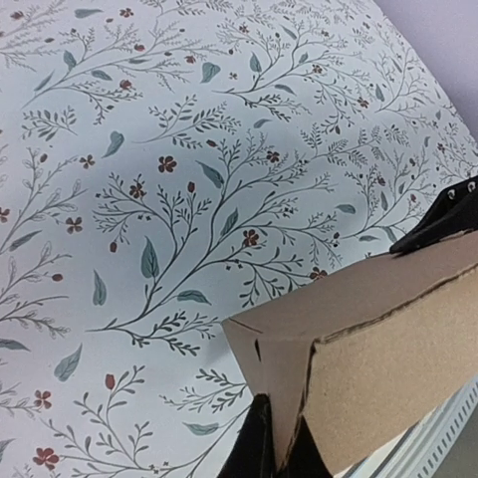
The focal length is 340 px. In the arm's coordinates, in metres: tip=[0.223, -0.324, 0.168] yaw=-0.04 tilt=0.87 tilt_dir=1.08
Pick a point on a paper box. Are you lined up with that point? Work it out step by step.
Paper box: at (363, 349)
Going straight down, the gripper lands at: (173, 366)
Gap right in the picture ~ 0.030 m
Gap up in the picture ~ 0.018 m
Picture right, in the arm's axes = (cos(yaw), sin(yaw)) = (cos(-0.04), sin(-0.04)) = (0.999, -0.040)
Picture up, in the arm's axes = (-sin(yaw), cos(yaw)) = (0.040, 0.999)
Move = gap right * picture right + gap up * picture up = 0.030 * (0.999, -0.040) + 0.018 * (0.040, 0.999) = (0.031, 0.017) m
New position = tip + move = (0.223, -0.324) + (0.031, 0.017) = (0.254, -0.307) m
Distance to move = sqrt(0.031**2 + 0.017**2) = 0.035 m
Lined up (within 0.02 m)? 0.035 >= 0.02, so no
